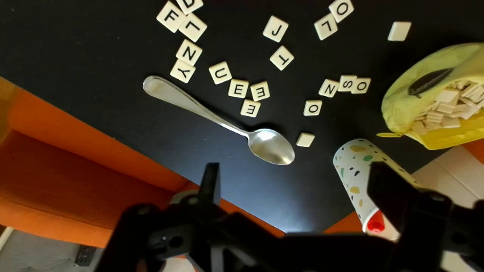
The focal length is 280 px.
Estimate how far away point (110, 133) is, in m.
0.31
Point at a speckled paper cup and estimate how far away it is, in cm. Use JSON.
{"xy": [358, 152], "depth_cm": 35.3}
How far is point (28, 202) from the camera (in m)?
0.65
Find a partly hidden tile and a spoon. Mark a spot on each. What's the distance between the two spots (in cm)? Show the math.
Partly hidden tile: pixel (276, 27), depth ≈ 26.7 cm
Spoon: pixel (269, 146), depth ≈ 35.3 cm
Gap across the image ≈ 11.7 cm
Depth gap = 35.3 - 26.7 = 8.6 cm
Distance = √(gap across the image² + depth gap²) = √(11.7² + 8.6²) = 14.5 cm
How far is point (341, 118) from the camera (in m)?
0.35
